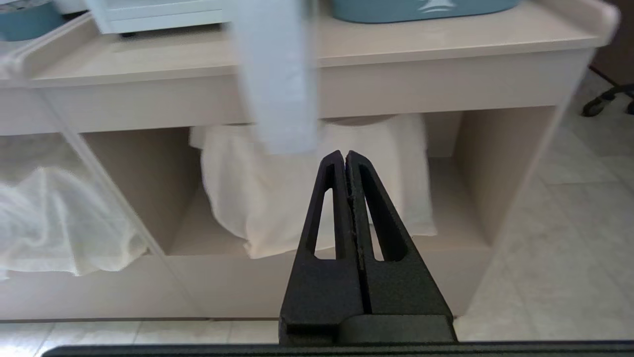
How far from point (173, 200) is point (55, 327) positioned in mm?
754

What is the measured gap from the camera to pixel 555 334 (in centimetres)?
98.9

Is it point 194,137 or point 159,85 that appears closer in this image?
point 159,85

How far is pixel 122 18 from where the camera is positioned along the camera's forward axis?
55.9cm

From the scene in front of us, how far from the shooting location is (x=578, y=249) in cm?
119.0

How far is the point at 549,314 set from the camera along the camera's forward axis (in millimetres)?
1039

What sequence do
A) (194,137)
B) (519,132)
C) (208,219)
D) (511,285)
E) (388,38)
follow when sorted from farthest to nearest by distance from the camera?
(511,285) → (208,219) → (194,137) → (519,132) → (388,38)

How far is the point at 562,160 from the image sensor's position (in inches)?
59.47

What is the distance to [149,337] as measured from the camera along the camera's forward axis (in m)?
1.053

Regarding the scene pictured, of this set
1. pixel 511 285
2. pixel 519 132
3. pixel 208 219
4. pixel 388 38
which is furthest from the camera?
pixel 511 285

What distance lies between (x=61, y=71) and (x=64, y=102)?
0.050 m

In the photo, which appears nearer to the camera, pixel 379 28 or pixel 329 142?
pixel 379 28

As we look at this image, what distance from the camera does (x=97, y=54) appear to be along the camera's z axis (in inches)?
21.51

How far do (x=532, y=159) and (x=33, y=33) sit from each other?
0.991 meters

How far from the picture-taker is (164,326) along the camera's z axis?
1.098 meters

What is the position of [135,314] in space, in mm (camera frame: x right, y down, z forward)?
(-613, 458, 1078)

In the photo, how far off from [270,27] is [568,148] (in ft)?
6.066

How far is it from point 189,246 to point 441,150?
77.9 cm

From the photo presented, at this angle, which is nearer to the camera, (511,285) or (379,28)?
(379,28)

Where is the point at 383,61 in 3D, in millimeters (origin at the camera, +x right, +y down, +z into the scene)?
(91, -163, 453)

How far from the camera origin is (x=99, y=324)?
1127 mm

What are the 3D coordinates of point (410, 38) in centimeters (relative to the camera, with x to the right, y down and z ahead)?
(13.7, -20.6, 48.0)

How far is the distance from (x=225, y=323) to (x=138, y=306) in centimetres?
28.0
